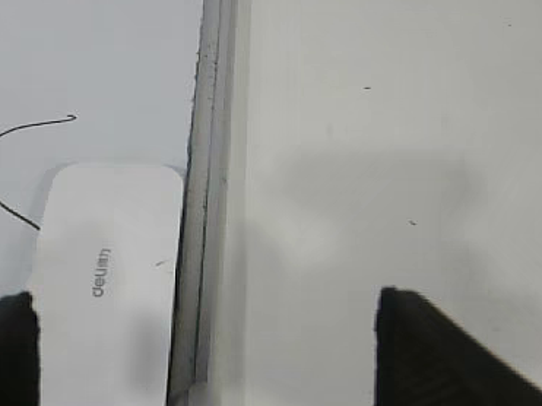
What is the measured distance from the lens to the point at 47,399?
0.876 feet

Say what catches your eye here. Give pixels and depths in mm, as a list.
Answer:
- eraser (108, 304): 287 mm

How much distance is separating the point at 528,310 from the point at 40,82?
28.0cm

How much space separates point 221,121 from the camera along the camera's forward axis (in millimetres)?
393

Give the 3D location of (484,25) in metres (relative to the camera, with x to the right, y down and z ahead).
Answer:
(0.131, -0.110, 0.456)

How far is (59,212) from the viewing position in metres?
0.315

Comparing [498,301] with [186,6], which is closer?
[498,301]

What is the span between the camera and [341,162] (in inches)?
15.31

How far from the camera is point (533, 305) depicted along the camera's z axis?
348 mm

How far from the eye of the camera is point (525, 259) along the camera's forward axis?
36.3 cm

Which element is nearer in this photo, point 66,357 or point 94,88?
point 66,357

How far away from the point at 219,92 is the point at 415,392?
31.6 centimetres

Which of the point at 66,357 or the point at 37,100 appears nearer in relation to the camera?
the point at 66,357

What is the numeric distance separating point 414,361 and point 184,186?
0.265 metres

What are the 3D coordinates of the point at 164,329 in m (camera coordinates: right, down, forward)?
(-0.042, 0.050, 0.283)

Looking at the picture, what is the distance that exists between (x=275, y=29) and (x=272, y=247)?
0.157 metres

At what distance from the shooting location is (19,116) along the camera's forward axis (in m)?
0.382

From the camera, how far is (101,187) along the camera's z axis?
326 mm
